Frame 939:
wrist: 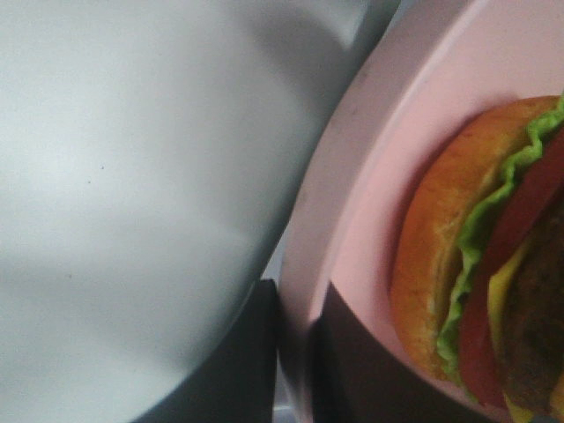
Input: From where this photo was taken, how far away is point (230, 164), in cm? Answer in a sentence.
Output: The distance between the lens and point (230, 164) is 23.1 centimetres.
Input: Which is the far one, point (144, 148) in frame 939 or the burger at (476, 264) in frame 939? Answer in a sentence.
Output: Comparing how far point (144, 148) in frame 939 and the burger at (476, 264) in frame 939 are from the camera, the farther is point (144, 148) in frame 939.
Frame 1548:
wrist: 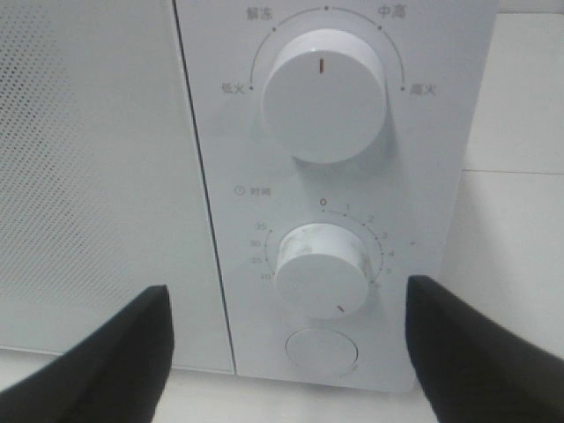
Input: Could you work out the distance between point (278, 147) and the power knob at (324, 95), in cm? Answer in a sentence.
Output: The vector from point (278, 147) to the power knob at (324, 95) has a length of 3.6 centimetres.
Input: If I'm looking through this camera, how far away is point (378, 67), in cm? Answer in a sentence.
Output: Point (378, 67) appears at a camera distance of 13.0 centimetres.
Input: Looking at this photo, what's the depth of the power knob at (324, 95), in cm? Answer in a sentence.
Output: The depth of the power knob at (324, 95) is 12.6 centimetres.
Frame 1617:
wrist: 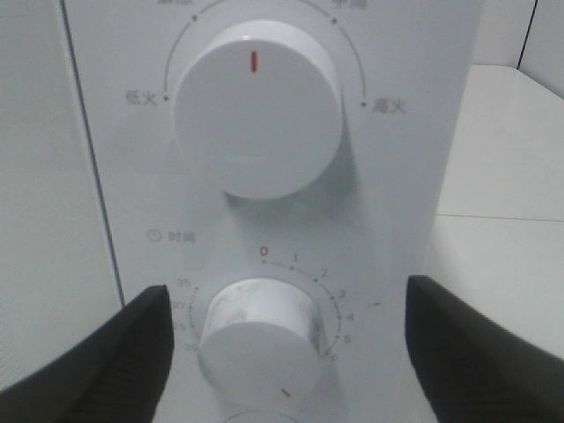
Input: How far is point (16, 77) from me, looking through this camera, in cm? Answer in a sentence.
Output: Point (16, 77) has a depth from the camera of 11.1 centimetres.
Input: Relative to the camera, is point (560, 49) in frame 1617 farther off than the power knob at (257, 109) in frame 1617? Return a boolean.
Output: True
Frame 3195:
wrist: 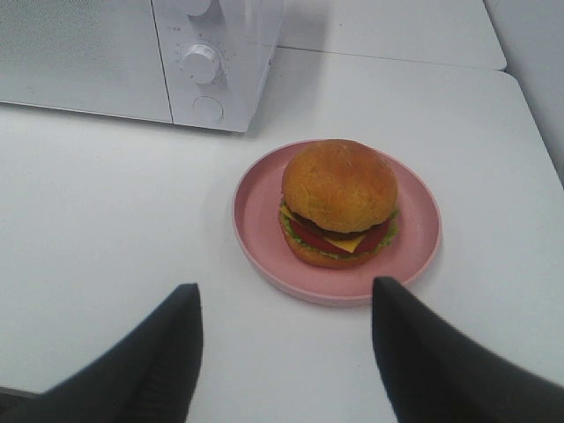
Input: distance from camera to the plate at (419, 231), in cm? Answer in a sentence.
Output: The camera sees the plate at (419, 231) at a depth of 44.6 centimetres.
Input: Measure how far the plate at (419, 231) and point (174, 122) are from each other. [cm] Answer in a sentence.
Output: The Euclidean distance from the plate at (419, 231) to point (174, 122) measures 31.2 centimetres.
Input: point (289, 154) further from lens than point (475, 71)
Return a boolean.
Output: False
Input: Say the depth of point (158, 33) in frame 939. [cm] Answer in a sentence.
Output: Point (158, 33) in frame 939 is at a depth of 18.1 centimetres.
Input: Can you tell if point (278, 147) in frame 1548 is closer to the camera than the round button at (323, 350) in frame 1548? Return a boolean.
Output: True
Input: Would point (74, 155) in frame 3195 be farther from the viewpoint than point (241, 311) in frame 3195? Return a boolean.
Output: True
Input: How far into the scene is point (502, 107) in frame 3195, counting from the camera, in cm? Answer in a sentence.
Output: The image puts point (502, 107) in frame 3195 at a depth of 62.6 centimetres.
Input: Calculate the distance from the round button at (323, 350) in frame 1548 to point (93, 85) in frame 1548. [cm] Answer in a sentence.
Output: distance from the round button at (323, 350) in frame 1548 to point (93, 85) in frame 1548 is roughly 15.9 centimetres
